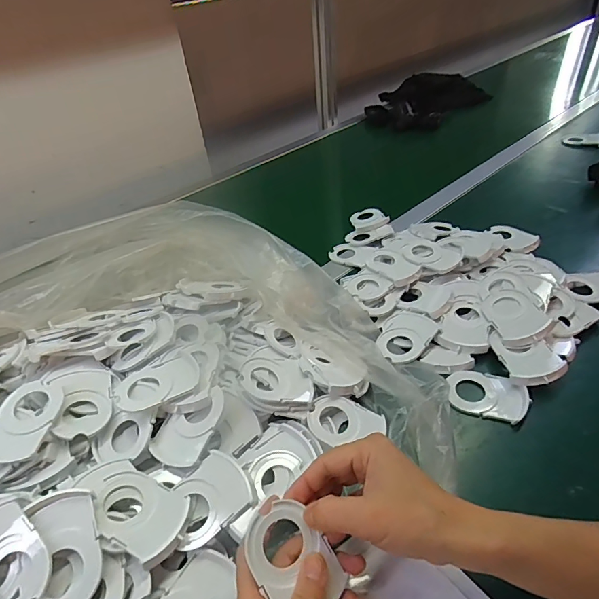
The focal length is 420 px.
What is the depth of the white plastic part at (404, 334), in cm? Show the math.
Endpoints: (425, 315), (391, 361)
True size ≈ 6.9 cm
Apparent size = √((425 − 391)² + (361 − 315)²) = 57 px
Depth = focal length × true size / apparent size = 420 × 6.9 / 57 = 50.8 cm
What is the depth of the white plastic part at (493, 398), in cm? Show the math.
Endpoints: (447, 381), (531, 401)
True size ≈ 9.2 cm
Apparent size = √((531 − 447)² + (401 − 381)²) = 86 px
Depth = focal length × true size / apparent size = 420 × 9.2 / 86 = 44.9 cm
